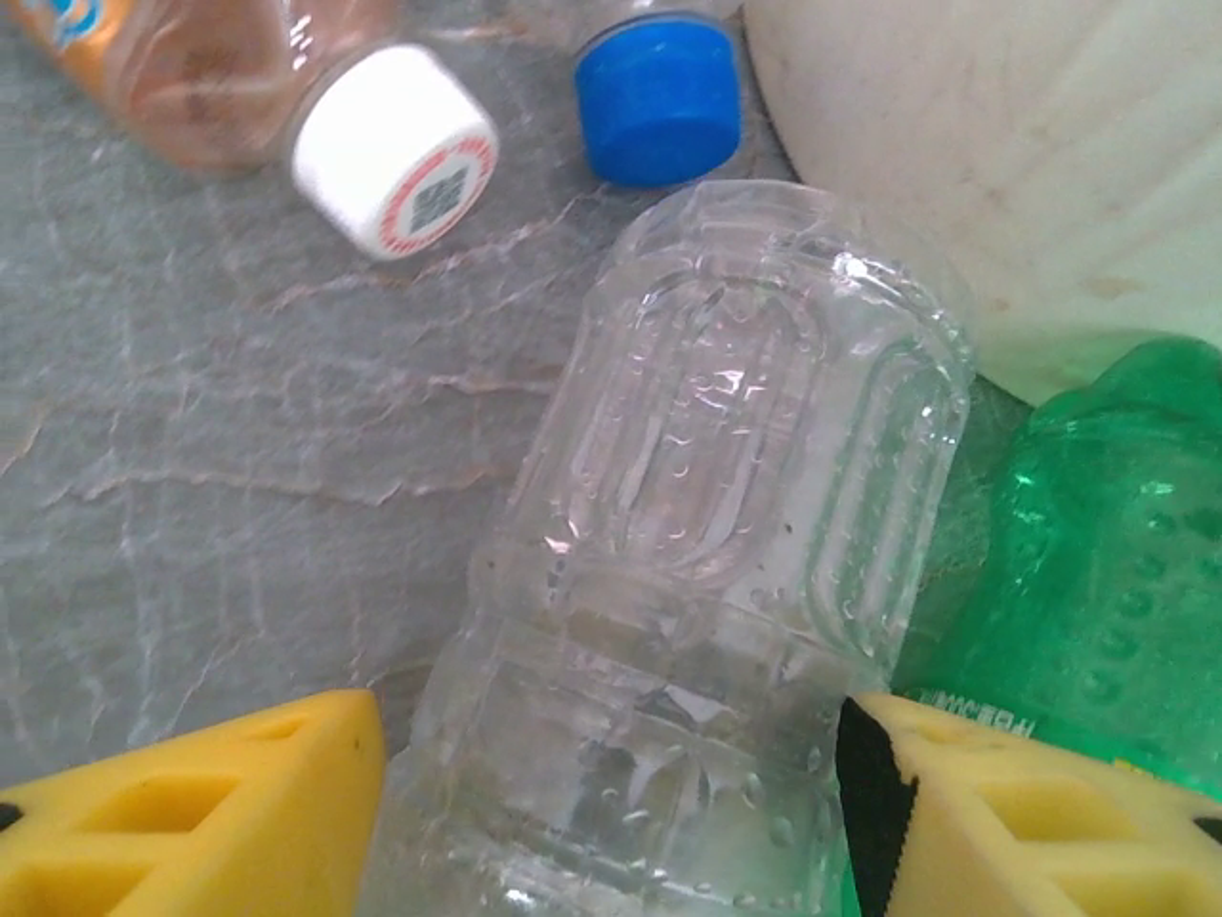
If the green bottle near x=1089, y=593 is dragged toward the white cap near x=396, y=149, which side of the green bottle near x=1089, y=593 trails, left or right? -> right
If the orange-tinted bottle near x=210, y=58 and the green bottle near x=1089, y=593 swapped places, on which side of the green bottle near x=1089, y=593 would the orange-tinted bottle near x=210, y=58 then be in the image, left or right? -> right
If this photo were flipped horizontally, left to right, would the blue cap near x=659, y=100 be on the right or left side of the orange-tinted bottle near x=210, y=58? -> left
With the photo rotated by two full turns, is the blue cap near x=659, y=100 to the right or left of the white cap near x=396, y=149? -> right
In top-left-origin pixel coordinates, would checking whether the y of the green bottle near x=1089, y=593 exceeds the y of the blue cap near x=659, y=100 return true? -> yes
